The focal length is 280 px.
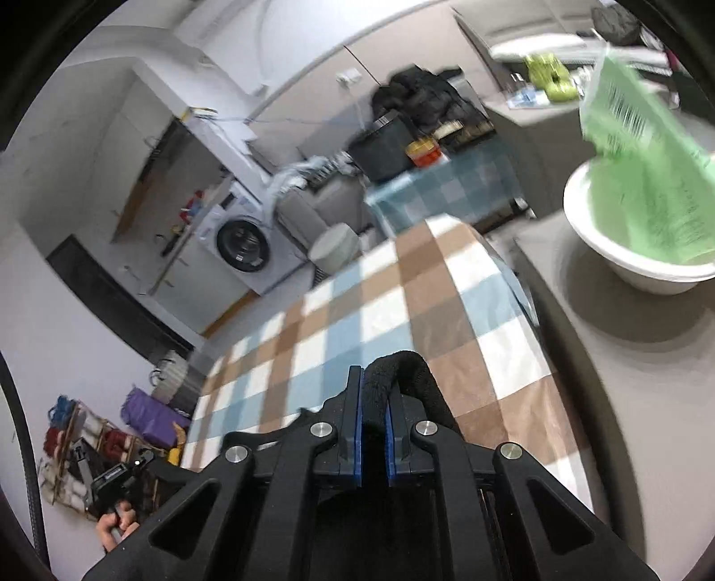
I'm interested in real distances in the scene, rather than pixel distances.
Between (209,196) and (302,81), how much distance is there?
1306 mm

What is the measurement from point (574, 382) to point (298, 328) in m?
0.439

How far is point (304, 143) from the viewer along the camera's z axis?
202.5cm

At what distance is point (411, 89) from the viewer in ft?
3.868

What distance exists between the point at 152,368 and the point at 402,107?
2518 mm

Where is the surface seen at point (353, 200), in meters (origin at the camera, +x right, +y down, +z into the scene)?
(-0.081, -0.650, 1.590)

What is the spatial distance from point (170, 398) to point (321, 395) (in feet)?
5.697

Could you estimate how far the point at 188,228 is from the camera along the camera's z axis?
2.099 metres

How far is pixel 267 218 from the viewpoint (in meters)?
1.831

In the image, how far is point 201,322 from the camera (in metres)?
2.872

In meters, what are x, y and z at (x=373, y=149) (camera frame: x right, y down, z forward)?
(0.025, -0.585, 0.907)

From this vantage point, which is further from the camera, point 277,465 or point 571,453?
point 571,453

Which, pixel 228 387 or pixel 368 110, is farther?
pixel 368 110

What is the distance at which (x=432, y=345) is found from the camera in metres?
0.280

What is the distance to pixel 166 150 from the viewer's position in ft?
5.750

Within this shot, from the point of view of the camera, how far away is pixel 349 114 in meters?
1.856

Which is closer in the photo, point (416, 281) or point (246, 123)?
point (416, 281)
